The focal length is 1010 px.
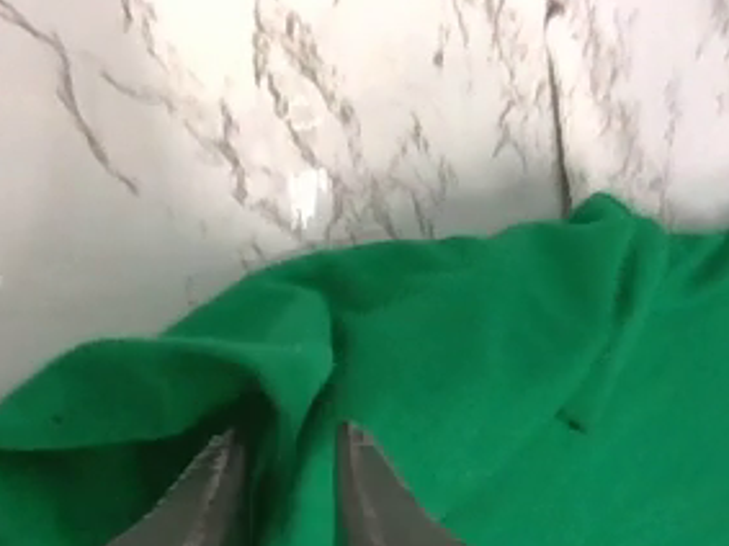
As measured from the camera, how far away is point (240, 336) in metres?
0.180

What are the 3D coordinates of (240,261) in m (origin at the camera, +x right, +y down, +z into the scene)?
(-0.024, -0.002, 0.196)

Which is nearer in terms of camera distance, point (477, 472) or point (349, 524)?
point (349, 524)

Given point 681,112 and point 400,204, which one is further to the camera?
point 681,112

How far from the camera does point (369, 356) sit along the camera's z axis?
0.606 feet

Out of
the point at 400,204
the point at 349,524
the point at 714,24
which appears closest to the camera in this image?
the point at 349,524

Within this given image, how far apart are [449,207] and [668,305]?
75 millimetres

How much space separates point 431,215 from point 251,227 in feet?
0.153

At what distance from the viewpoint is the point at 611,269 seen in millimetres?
213

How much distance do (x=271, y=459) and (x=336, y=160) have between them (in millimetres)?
70

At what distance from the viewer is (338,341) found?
0.187 m

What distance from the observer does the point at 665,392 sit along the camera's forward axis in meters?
0.284

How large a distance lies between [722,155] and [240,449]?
20.3cm

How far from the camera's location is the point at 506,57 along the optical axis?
0.765 feet

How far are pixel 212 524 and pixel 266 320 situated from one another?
0.083 meters

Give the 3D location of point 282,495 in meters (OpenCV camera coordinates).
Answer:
(-0.014, 0.037, 0.164)

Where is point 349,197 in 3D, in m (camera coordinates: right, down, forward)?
(-0.003, -0.016, 0.211)

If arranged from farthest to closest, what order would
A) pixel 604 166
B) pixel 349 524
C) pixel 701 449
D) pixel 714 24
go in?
pixel 701 449
pixel 714 24
pixel 604 166
pixel 349 524

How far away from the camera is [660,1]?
0.264 meters

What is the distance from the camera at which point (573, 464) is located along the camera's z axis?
26.4 centimetres

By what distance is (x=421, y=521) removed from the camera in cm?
10.5

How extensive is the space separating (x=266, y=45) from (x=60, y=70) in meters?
0.042

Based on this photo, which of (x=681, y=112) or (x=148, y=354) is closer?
(x=148, y=354)
